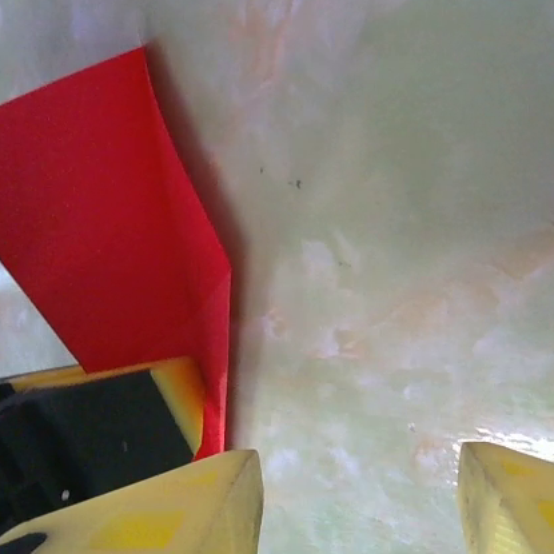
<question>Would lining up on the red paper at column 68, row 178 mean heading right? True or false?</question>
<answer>false</answer>
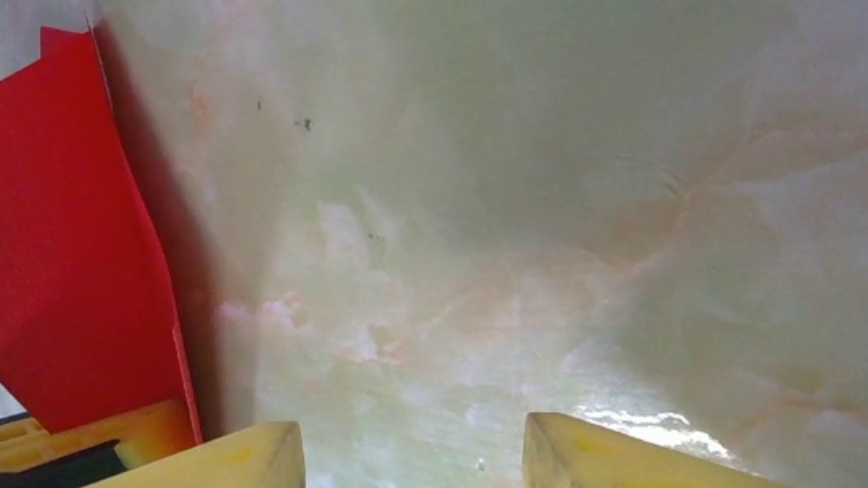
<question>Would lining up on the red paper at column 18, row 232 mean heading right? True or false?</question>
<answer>false</answer>
